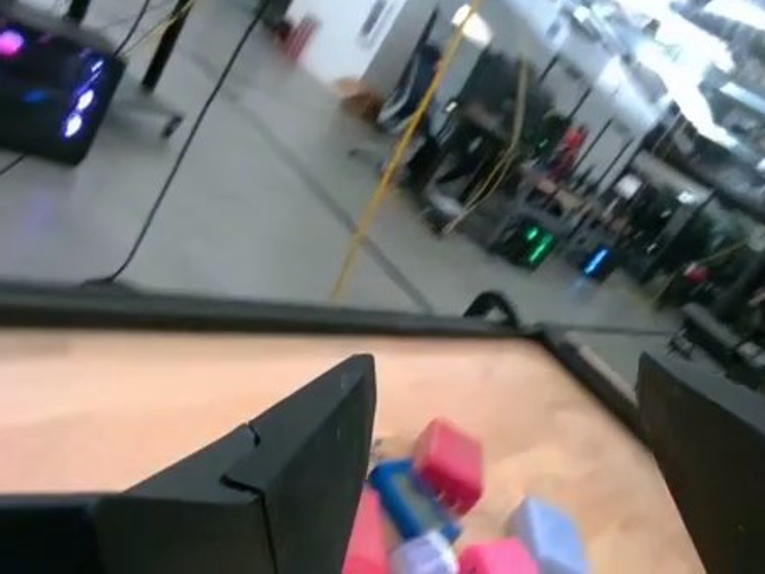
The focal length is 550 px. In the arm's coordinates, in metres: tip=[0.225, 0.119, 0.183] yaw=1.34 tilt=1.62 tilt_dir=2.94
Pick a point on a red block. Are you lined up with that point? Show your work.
Red block: at (450, 461)
Where the gripper would land if it went straight down: below the picture
Error right in the picture ≈ 0.095 m
Error up in the picture ≈ 0.231 m
Picture right, in the arm's axes = (cos(yaw), sin(yaw)) = (cos(1.34), sin(1.34)) = (0.229, 0.973)
Picture up, in the arm's axes = (-sin(yaw), cos(yaw)) = (-0.973, 0.229)
Move = error right × picture right + error up × picture up = 0.095 × (0.229, 0.973) + 0.231 × (-0.973, 0.229) = (-0.203, 0.145) m
New position = tip + move = (0.225, 0.119) + (-0.203, 0.145) = (0.022, 0.264) m
Distance to move = √((-0.203)² + 0.145²) = 0.249 m
Lined up (within 0.02 m)? 0.249 ≥ 0.02, so no
